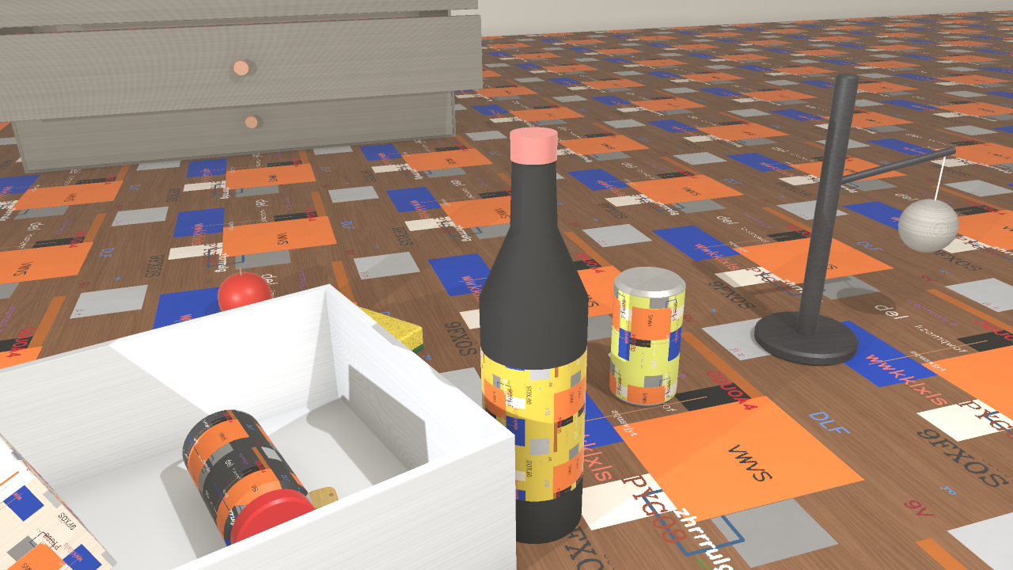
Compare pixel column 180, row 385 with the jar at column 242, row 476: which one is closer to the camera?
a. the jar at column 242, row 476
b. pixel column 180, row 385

a.

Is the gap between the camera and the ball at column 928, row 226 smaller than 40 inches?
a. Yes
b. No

a.

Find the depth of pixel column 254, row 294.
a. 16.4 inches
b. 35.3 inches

b.

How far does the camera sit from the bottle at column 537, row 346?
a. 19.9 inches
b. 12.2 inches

a.

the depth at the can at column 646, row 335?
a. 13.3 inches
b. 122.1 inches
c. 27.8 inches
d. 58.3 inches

c.

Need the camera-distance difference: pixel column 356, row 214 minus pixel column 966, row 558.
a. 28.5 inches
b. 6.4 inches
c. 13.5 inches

a.

